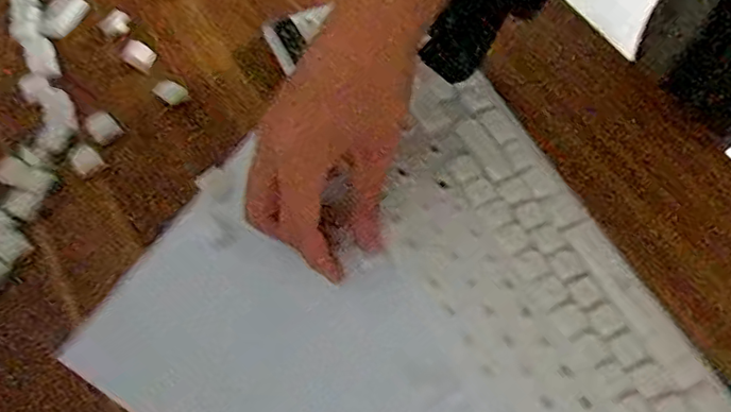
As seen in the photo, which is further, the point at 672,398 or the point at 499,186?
the point at 499,186

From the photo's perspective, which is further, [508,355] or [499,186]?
[499,186]

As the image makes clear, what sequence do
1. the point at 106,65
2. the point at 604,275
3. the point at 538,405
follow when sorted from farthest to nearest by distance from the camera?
the point at 106,65, the point at 604,275, the point at 538,405

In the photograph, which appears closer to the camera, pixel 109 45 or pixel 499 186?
pixel 499 186

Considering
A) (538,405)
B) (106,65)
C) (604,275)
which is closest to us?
(538,405)

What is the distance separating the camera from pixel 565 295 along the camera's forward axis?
0.344m

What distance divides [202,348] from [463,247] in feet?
0.538

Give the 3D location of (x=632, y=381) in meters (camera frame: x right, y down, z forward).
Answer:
(0.145, 0.095, 0.322)

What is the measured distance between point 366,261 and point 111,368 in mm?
158

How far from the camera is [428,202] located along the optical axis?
1.219ft

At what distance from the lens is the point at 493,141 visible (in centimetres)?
39.7

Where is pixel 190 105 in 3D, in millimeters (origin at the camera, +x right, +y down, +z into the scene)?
(-123, -71, 418)

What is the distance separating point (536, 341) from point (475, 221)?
3.13 inches

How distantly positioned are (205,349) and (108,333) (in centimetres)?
6.1

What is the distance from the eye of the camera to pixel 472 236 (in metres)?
0.362

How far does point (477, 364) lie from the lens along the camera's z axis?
326mm

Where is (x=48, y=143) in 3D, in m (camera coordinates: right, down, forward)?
(-0.212, -0.042, 0.399)

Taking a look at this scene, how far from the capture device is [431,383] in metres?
0.325

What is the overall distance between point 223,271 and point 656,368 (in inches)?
9.99

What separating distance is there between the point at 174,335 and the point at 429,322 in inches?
5.83

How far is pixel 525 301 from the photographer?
0.343 metres

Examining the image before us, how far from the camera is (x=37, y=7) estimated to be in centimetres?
46.4

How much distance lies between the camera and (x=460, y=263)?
35.5 cm
